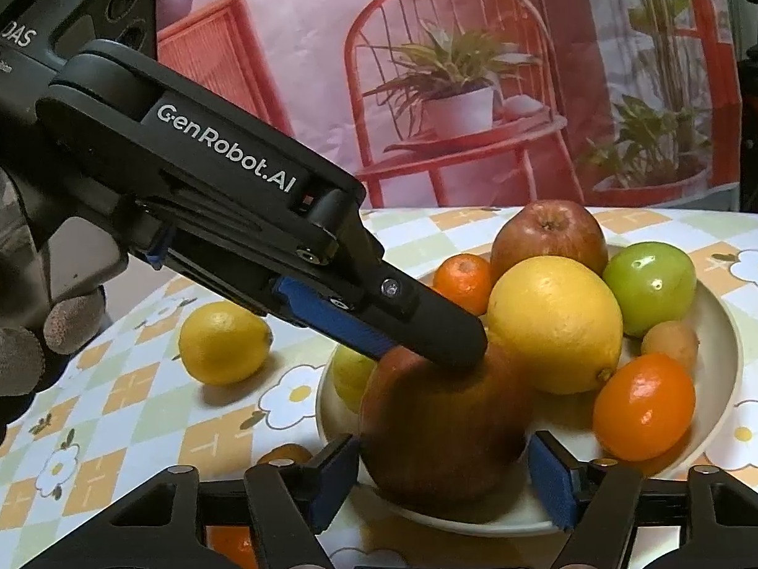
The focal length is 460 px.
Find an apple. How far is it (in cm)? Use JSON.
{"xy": [545, 227], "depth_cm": 22.5}
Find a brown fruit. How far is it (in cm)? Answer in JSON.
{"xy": [442, 434], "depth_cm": 12.4}
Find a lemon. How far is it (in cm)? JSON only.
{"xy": [225, 342], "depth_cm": 26.0}
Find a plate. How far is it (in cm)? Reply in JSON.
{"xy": [508, 512], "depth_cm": 15.3}
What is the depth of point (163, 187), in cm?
8.5
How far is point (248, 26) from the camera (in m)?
0.642
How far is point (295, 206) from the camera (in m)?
0.087
